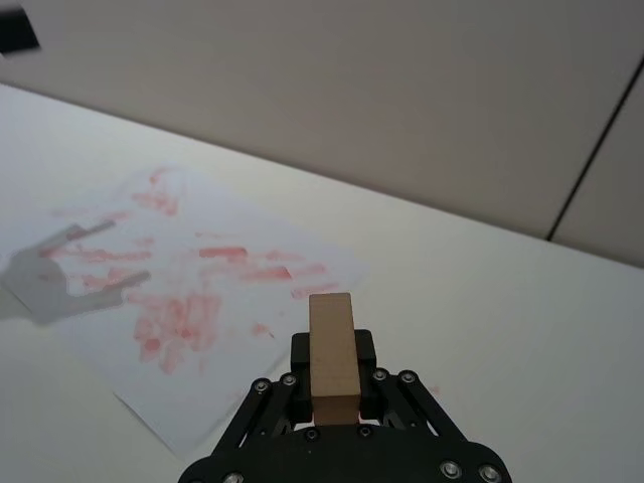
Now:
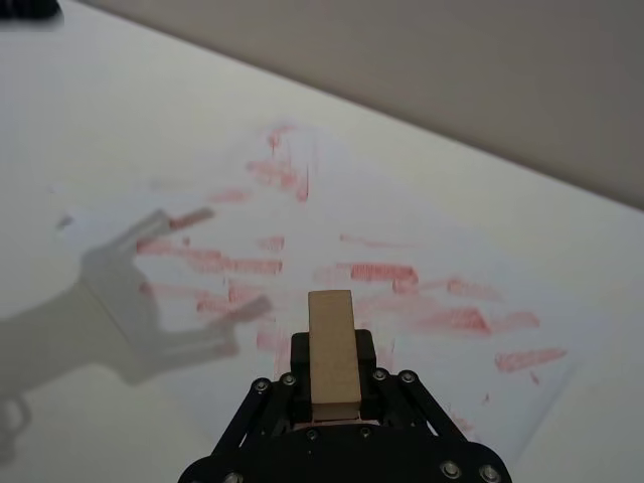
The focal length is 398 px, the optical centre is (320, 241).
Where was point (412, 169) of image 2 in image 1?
[254, 189]
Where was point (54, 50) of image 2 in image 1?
out of view
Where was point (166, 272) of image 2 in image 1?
[63, 266]
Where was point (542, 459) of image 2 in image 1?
hidden
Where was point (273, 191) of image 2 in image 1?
[149, 211]
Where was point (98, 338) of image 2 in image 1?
[7, 310]
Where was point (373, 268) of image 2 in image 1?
[216, 250]
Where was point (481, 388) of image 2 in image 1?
[279, 310]
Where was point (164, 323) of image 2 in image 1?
[59, 295]
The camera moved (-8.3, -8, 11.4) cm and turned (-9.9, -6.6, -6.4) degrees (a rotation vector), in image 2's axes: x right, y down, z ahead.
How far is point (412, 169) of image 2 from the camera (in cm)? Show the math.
Match in image 1: (254, 189)
Lens distortion: small
Without the rotation = (254, 189) rotated by (9.9, 6.6, 6.4) degrees = (309, 113)
Parallax in x = 309 - 412 = -103 px
Pixels from centre = 309 - 320 = -11 px
Depth = (focal length * move right - pixels from centre * move ahead) / parallax = (398 * (-8.3) - (-11) * 11.4) / (-103) = (-3303.4 - (-125.4)) / (-103) = -3178 / (-103) = 30.9 cm
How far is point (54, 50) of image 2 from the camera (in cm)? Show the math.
Match in image 1: out of view, so can't triangulate
Estimated depth ~ 39.0 cm
